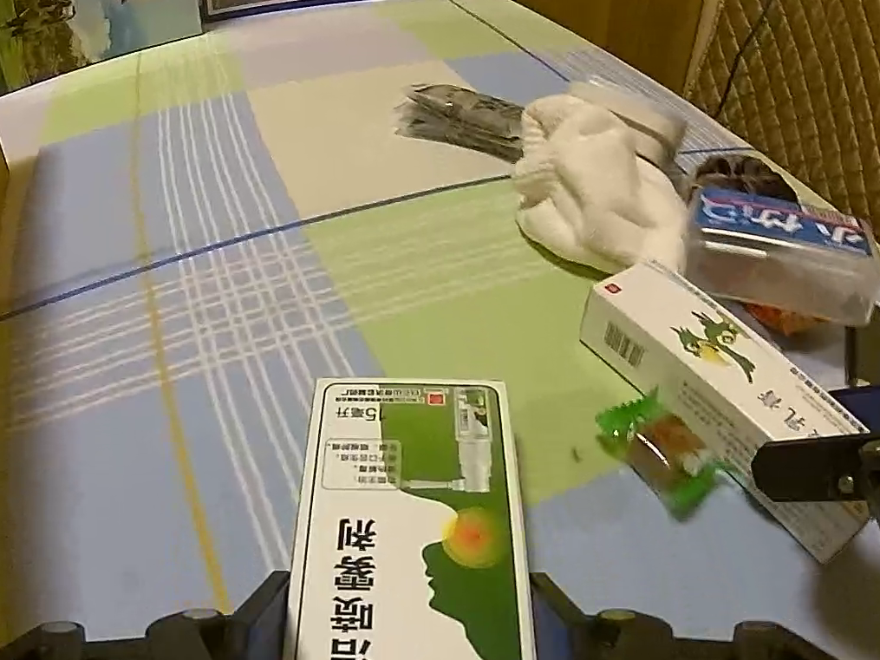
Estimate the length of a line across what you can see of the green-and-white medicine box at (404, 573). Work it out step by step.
True size ≈ 5.3 cm
Edge pixels: (292, 573), (527, 573)
Size in pixels = 527 - 292 = 235 px
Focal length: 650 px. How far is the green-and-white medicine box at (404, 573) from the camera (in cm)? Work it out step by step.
Depth = focal length · true size / size in pixels = 650 · 5.3 / 235 = 14.7 cm
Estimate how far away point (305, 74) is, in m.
0.405
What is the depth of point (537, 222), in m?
0.271
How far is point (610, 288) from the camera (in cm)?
22.2
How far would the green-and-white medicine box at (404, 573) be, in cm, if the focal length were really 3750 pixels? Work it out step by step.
Depth = focal length · true size / size in pixels = 3750 · 5.3 / 235 = 84.6 cm
